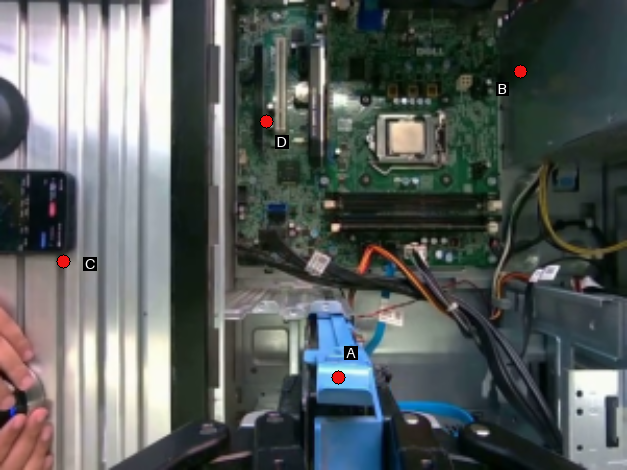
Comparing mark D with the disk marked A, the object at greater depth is mark D.
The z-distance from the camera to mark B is thirty-four centimetres.
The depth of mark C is thirty-seven centimetres.
